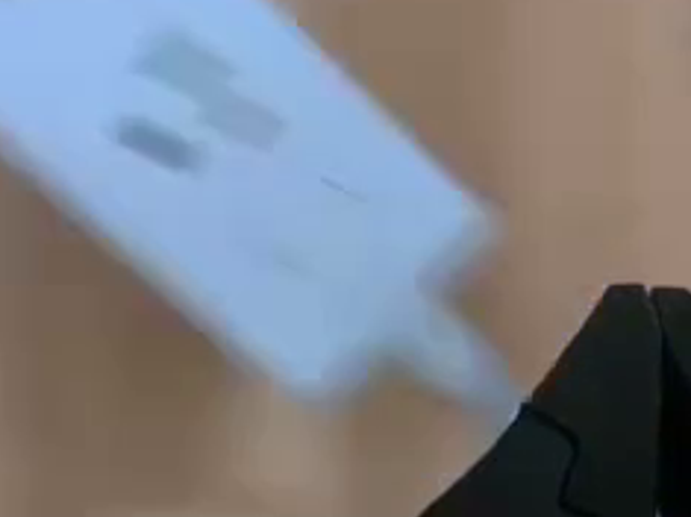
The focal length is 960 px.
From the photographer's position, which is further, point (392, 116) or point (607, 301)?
point (392, 116)

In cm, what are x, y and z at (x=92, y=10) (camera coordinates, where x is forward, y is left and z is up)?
(21.7, 5.3, 5.4)

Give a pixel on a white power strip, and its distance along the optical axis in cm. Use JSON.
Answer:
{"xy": [57, 39], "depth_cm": 21.7}

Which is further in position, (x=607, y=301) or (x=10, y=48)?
(x=10, y=48)

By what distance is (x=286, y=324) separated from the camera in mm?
227

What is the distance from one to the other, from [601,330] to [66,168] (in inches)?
6.15

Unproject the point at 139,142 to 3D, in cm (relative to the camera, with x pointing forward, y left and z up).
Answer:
(22.0, 4.3, 2.6)

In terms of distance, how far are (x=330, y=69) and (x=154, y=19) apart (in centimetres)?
3.9

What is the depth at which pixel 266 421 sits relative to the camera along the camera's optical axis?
0.228 m

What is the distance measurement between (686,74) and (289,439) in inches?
5.22

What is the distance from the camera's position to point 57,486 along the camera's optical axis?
22.3 cm

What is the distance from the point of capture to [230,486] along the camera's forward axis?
0.748ft

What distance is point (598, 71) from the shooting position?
0.231m

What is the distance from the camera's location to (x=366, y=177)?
226 mm

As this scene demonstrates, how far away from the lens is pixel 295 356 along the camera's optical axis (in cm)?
22.7

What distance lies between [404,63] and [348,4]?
0.061 feet

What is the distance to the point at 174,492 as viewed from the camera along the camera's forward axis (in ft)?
0.743

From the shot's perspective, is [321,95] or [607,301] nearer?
[607,301]
